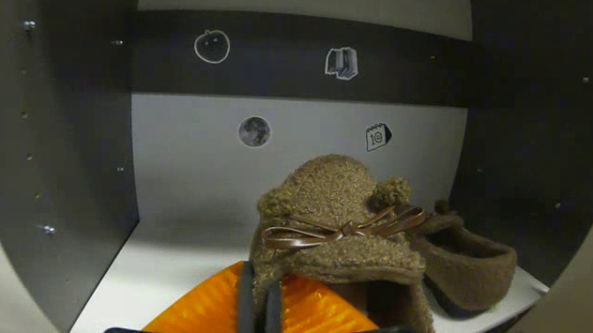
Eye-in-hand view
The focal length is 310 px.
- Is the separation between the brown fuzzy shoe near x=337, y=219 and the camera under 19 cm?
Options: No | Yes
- Yes
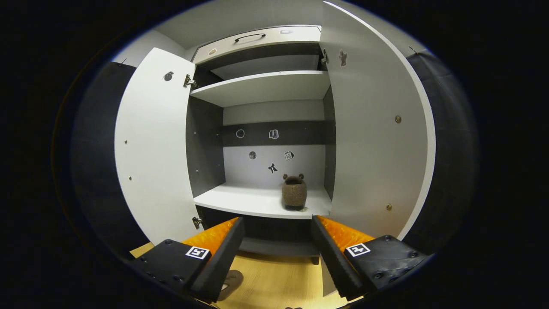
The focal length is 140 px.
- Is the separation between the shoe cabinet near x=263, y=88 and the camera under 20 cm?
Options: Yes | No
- No
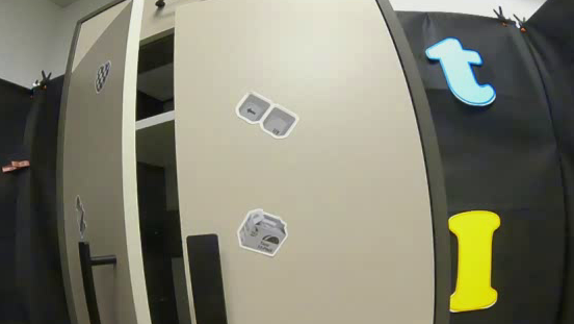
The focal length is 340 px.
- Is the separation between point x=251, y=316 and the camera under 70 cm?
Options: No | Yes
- Yes
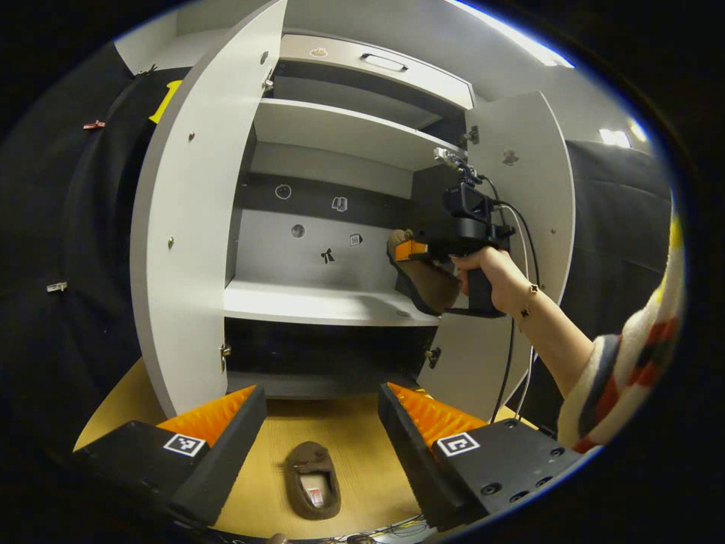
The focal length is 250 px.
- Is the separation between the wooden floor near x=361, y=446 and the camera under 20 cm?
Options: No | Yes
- No
